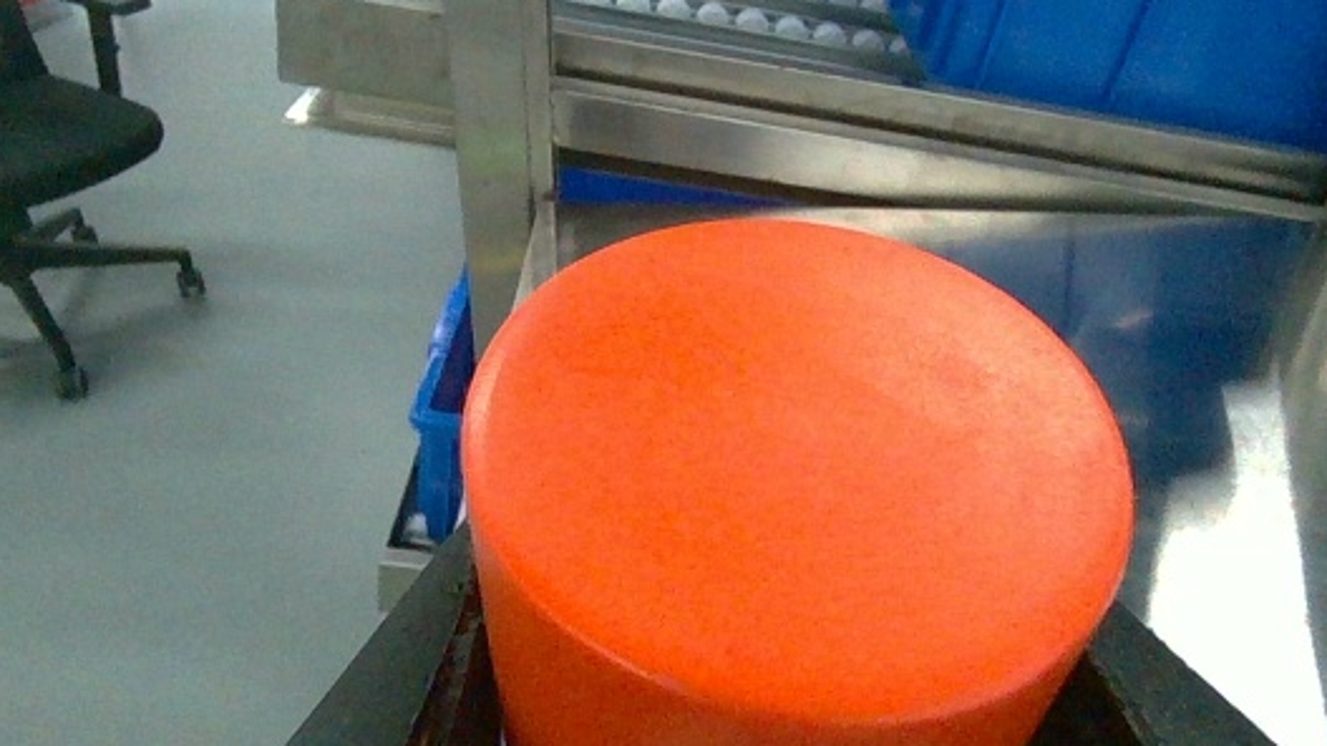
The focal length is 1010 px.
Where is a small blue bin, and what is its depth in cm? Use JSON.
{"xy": [449, 364], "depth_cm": 101.7}
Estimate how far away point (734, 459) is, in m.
0.065
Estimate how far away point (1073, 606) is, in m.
0.062
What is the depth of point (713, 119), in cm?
68.3
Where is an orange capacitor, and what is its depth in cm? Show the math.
Pixel: (796, 485)
Opposite edges: (479, 565), (1124, 565)
Size in the image = 1124 - 479 = 645 px
Actual size: about 4.2 cm
Distance = focal length * actual size / size in the image = 1010 * 4.2 / 645 = 6.6 cm
